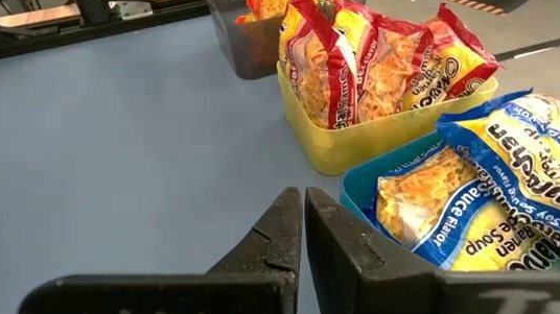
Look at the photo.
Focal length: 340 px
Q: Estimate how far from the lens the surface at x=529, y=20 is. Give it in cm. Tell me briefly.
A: The camera sees the surface at x=529, y=20 at a depth of 224.1 cm.
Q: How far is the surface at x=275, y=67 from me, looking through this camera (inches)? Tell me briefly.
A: The z-distance from the camera to the surface at x=275, y=67 is 17.2 in.
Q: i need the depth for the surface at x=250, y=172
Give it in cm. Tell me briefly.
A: The surface at x=250, y=172 sits 33.4 cm from the camera.
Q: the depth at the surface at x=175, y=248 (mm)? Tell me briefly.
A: Along the camera's viewing axis, the surface at x=175, y=248 is 279 mm out.
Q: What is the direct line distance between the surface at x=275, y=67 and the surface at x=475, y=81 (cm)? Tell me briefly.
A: Measured point to point, the surface at x=275, y=67 and the surface at x=475, y=81 are 23.2 cm apart.
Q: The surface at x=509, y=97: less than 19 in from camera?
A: Yes
